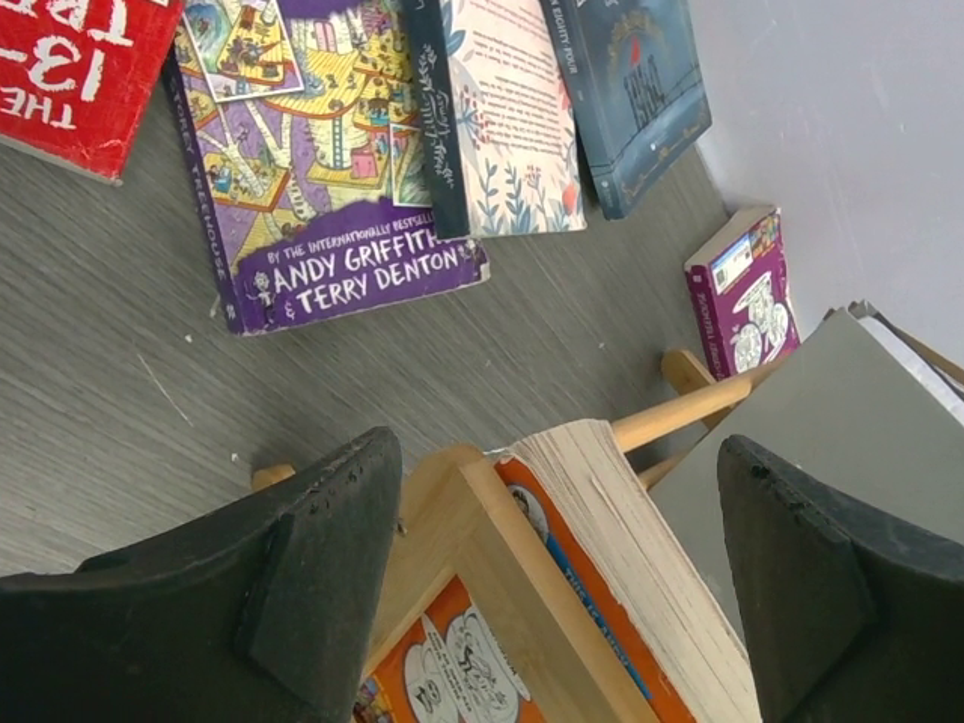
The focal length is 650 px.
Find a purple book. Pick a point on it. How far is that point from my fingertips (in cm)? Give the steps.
Where the fingertips would meet: at (556, 443), depth: about 14.9 cm
Purple book: at (303, 158), depth: about 28.0 cm
Ahead = object depth - fingertip depth = 28.0 - 14.9 = 13.1 cm
Right of the fingertips: about -11.2 cm
Down from the fingertips: about -10.7 cm
Distance = sqrt(ahead^2 + right^2 + down^2) = sqrt(13.1^2 + (-11.2)^2 + (-10.7)^2) = 20.3 cm
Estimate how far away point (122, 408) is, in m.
0.255
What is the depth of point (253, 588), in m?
0.079
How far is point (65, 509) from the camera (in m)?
0.243
